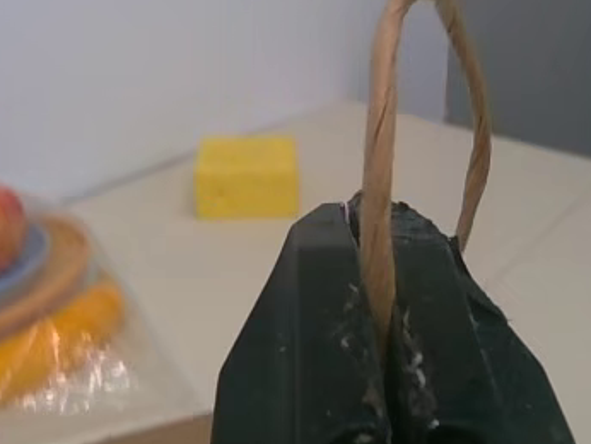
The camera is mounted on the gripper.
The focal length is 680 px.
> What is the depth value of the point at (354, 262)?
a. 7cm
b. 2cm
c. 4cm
a. 7cm
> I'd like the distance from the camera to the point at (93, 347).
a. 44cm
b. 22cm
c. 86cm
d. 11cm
a. 44cm
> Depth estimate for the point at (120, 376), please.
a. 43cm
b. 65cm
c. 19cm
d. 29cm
a. 43cm
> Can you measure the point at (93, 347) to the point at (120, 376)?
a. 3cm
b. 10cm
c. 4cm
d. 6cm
a. 3cm
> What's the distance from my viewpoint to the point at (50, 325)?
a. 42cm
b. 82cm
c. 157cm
a. 42cm
